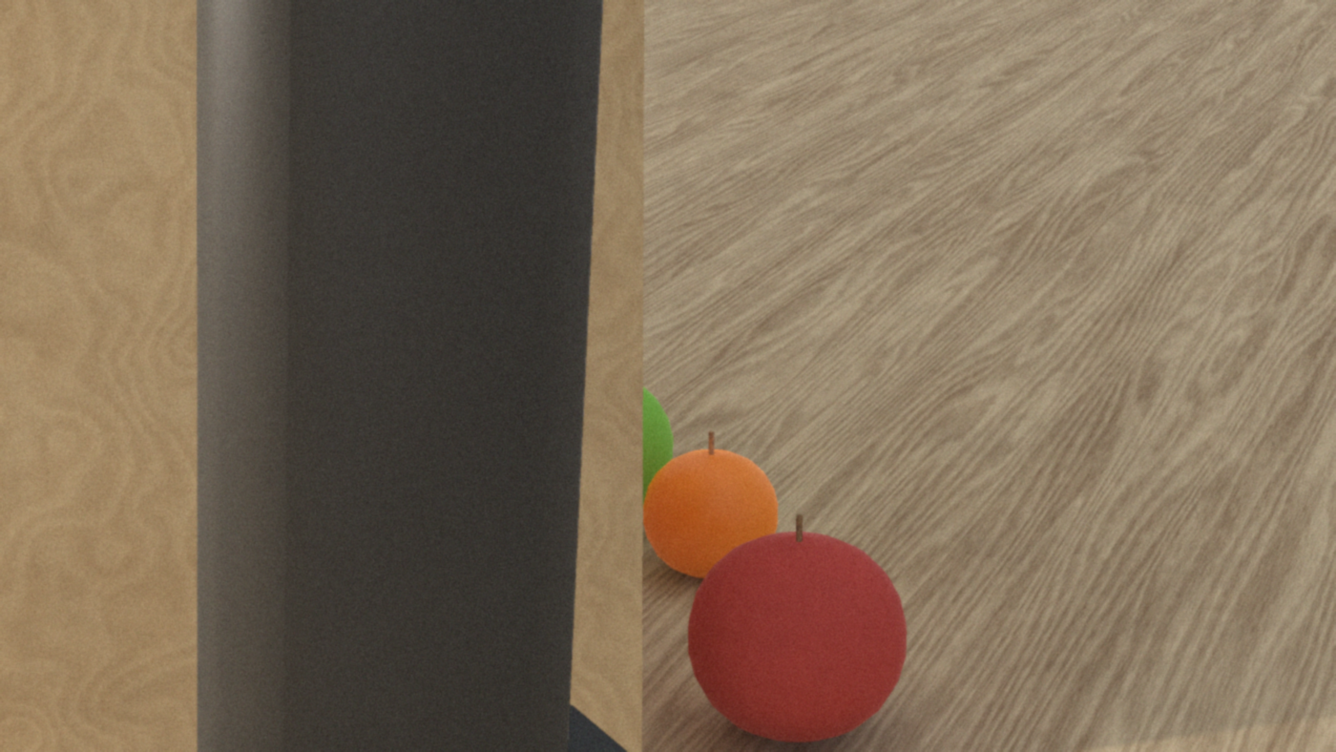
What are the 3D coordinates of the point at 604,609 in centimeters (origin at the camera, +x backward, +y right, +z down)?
(-89.0, -2.2, 8.0)

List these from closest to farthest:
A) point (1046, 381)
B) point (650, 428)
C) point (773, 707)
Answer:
point (773, 707) < point (650, 428) < point (1046, 381)

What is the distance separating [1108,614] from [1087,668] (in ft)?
0.210

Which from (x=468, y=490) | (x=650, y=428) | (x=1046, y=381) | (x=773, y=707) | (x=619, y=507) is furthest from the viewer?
(x=1046, y=381)

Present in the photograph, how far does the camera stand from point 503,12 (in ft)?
1.539

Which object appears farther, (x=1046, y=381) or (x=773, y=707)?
(x=1046, y=381)

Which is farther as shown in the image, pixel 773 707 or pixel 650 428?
pixel 650 428

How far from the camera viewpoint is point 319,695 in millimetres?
505

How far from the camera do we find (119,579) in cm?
84.4

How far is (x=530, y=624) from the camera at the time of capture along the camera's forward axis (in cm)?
51.4

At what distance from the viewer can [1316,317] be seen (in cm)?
159.8

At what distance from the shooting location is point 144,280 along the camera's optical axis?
0.820m

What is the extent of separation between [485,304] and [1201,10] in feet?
8.458

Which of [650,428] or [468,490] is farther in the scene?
[650,428]

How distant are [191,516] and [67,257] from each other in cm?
9.5

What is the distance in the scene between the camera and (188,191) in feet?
2.678

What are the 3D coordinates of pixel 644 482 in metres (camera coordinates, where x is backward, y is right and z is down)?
(-1.190, -0.011, 0.049)

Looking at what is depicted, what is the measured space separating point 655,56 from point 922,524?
56.74 inches

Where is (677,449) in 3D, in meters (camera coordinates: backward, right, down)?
(-1.326, 0.005, 0.038)

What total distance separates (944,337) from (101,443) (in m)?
0.796

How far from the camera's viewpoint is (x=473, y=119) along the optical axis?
0.472 meters

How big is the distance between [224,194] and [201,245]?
2.0 cm

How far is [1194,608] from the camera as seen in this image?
1111 mm
